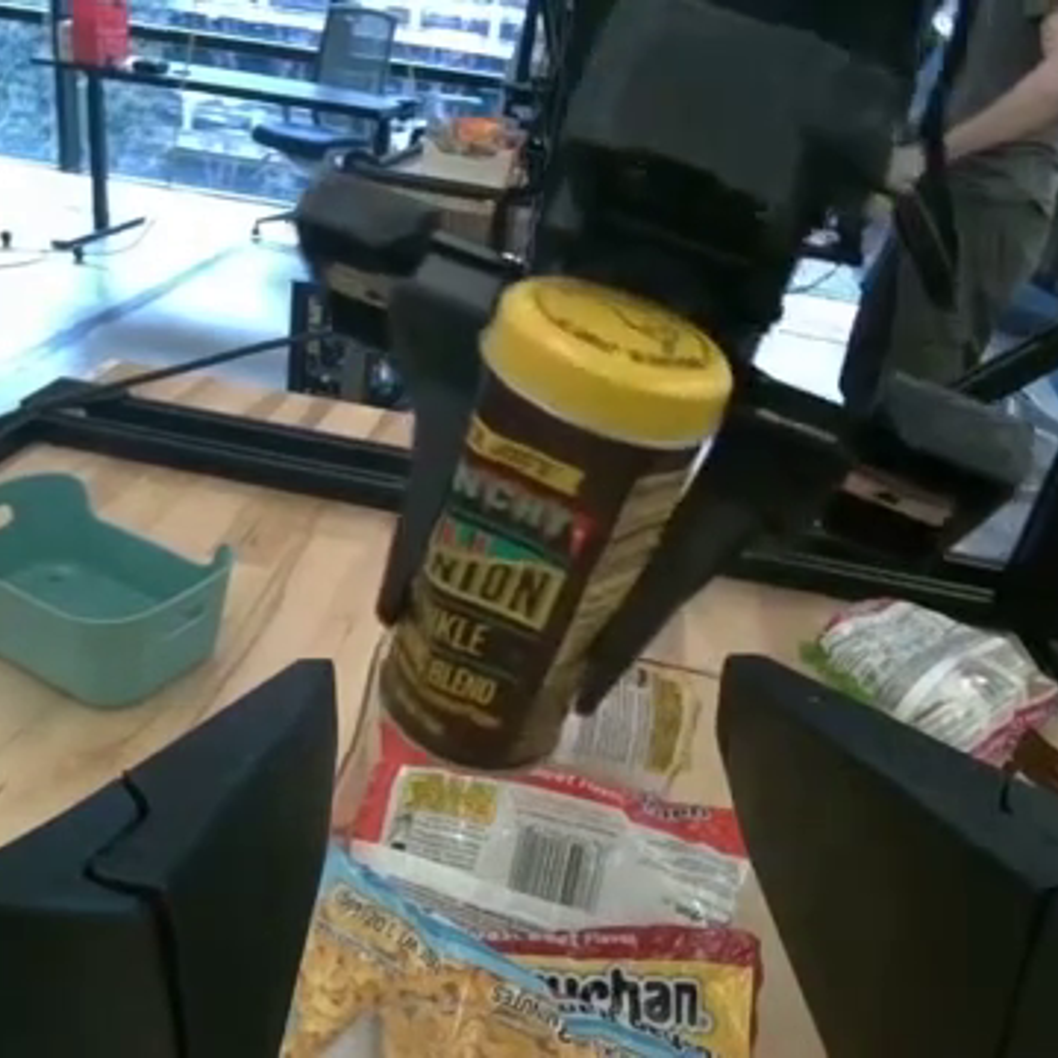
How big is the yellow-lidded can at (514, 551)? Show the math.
Physical size ≈ 10.9 cm
Edge pixels: (420, 740), (640, 301)
Size in the image = sqrt((640 - 420)^2 + (740 - 301)^2) = 491 px
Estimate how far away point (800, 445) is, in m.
0.21
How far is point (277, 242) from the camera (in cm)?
462.2
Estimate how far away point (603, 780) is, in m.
0.34
